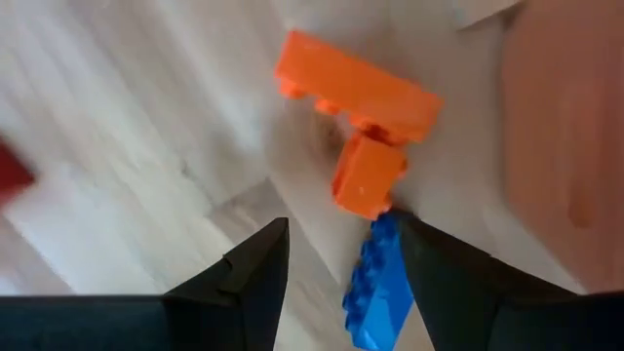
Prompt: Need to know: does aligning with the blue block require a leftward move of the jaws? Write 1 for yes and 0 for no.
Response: 0

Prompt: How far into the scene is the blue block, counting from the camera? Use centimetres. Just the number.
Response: 14.6

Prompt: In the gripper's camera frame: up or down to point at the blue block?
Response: down

